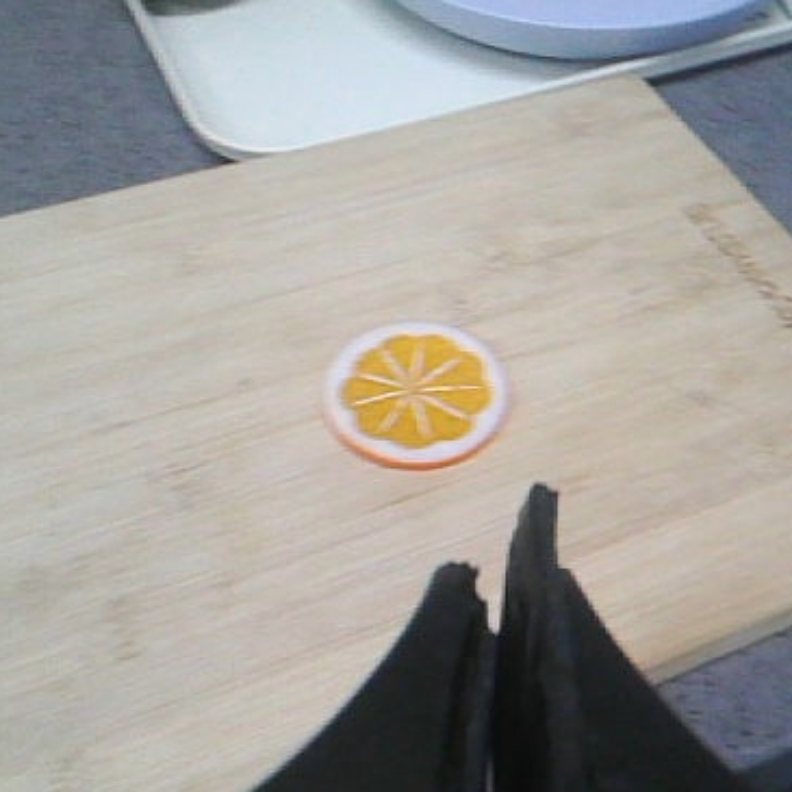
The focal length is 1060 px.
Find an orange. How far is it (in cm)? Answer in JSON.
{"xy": [413, 389], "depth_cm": 33.3}
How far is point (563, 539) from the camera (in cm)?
30.5
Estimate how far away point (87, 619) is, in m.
0.28
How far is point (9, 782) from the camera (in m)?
0.25
